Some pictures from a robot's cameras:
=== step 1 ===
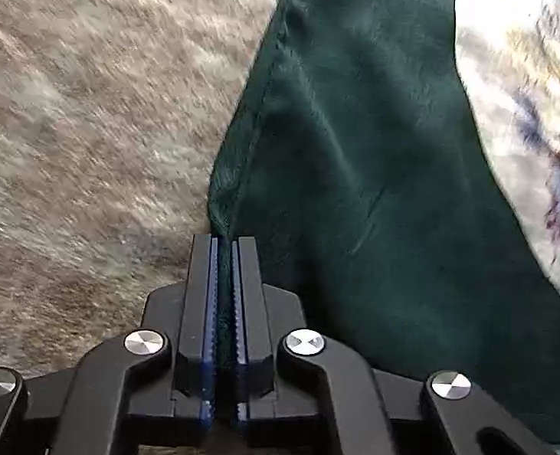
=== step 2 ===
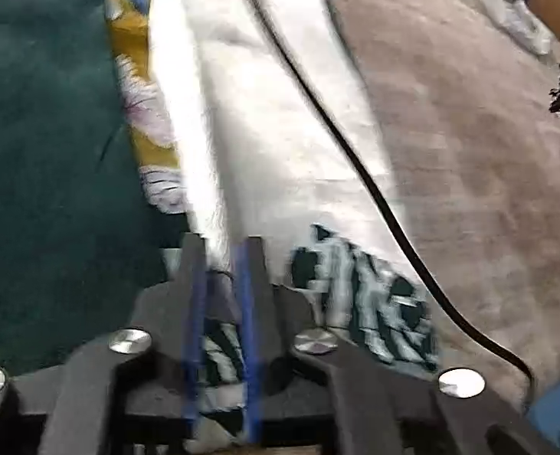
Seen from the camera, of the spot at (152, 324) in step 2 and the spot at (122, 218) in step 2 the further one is the spot at (122, 218) in step 2.
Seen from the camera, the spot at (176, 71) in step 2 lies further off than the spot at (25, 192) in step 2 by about 4.2 cm.
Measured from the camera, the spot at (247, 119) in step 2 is 18.7 cm away.
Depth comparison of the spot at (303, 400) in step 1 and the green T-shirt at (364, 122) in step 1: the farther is the green T-shirt at (364, 122) in step 1.
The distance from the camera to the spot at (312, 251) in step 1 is 16.1 cm.
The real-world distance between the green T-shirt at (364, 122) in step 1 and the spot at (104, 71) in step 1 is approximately 10.4 cm.
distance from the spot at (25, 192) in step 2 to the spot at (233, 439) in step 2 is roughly 10.9 cm
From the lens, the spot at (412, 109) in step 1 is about 19.7 cm away.
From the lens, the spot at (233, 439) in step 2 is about 15.3 cm away.
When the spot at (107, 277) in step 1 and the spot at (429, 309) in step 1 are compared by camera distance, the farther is the spot at (429, 309) in step 1.
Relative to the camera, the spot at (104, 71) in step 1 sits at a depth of 15.4 cm.
